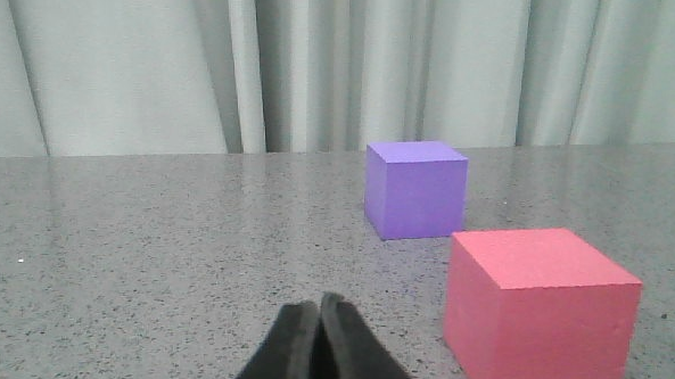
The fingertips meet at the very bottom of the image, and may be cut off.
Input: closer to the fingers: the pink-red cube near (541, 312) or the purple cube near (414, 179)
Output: pink-red cube
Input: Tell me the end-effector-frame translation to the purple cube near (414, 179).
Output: 3.0 inches to the right, 1.8 inches down, 11.3 inches forward
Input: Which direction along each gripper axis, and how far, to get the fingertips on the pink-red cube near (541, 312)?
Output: 3.7 inches to the right, 1.9 inches down, 4.1 inches forward
